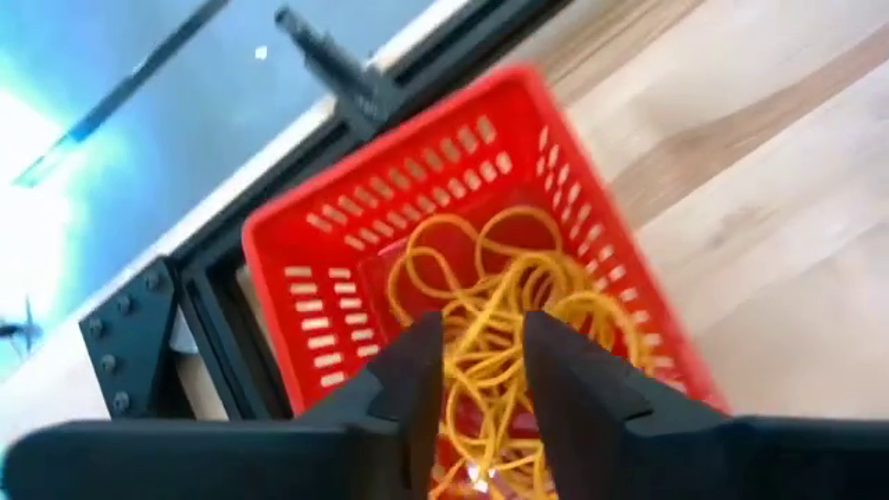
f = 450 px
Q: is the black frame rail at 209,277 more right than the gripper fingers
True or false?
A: false
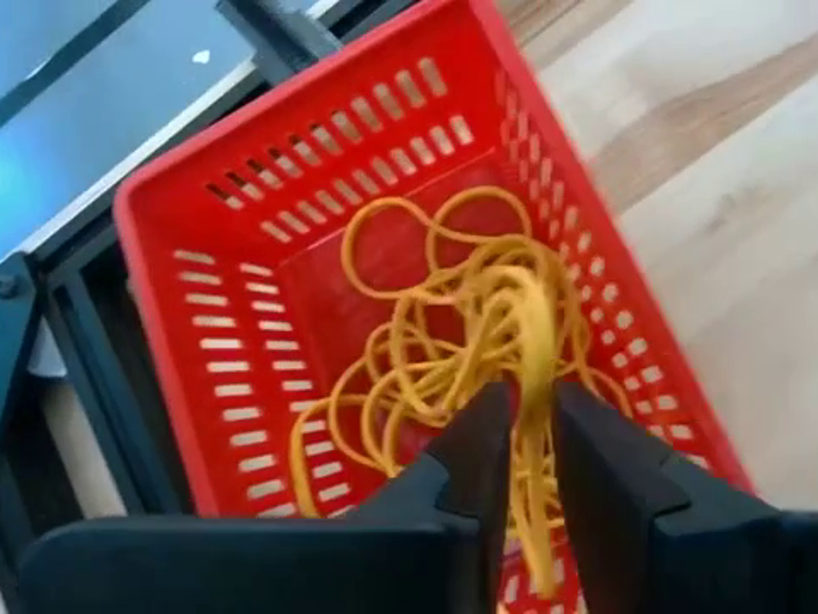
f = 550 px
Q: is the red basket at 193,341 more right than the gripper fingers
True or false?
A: false
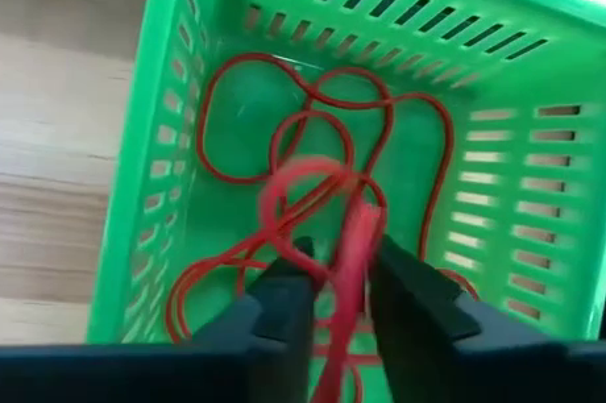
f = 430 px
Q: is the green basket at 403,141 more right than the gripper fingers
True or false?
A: true
